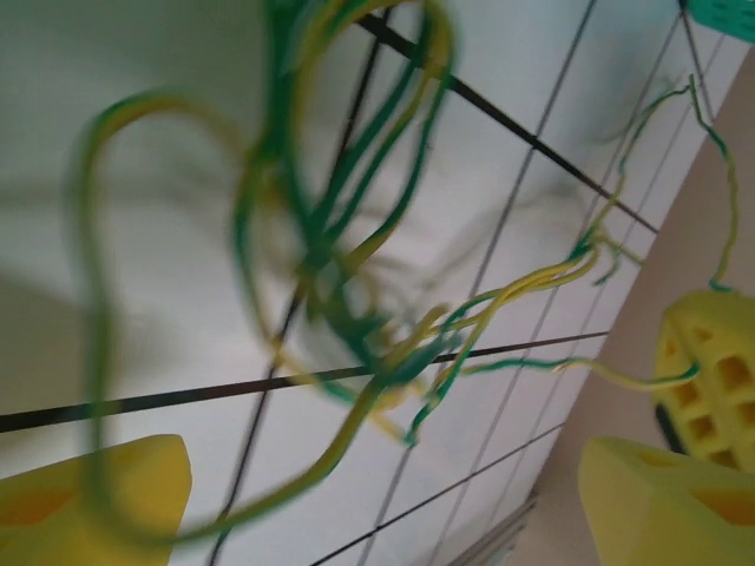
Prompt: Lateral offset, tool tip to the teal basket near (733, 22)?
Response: right: 17.2cm

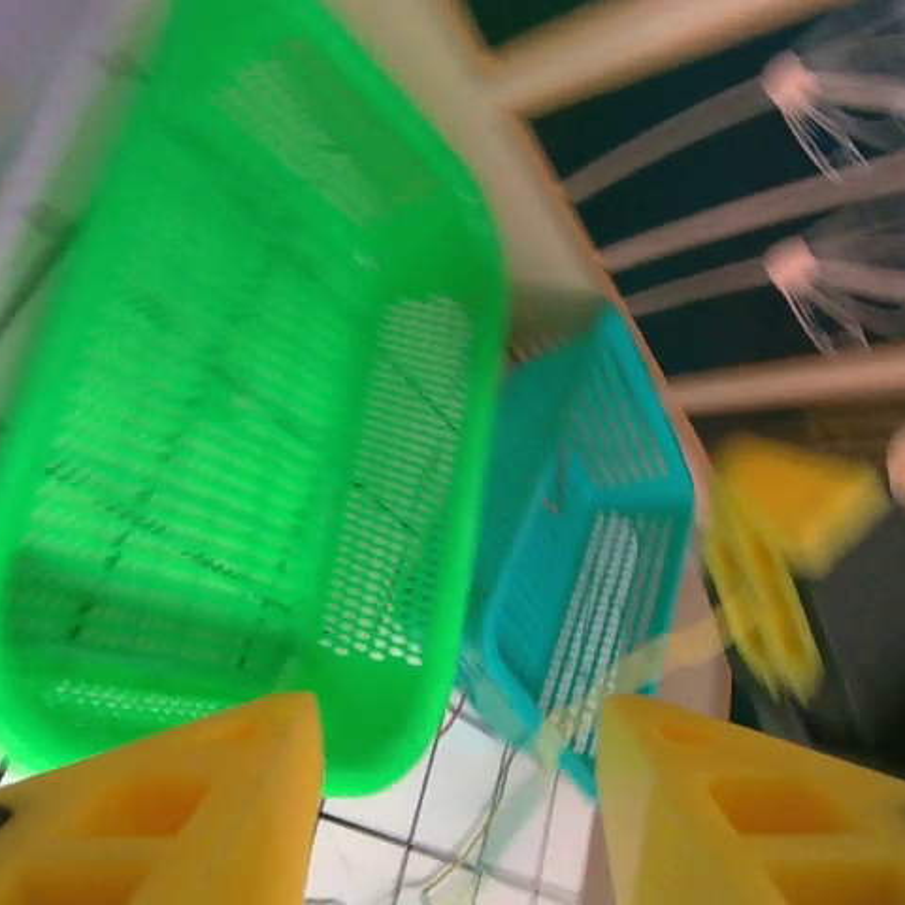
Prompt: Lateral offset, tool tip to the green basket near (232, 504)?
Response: left: 12.6cm

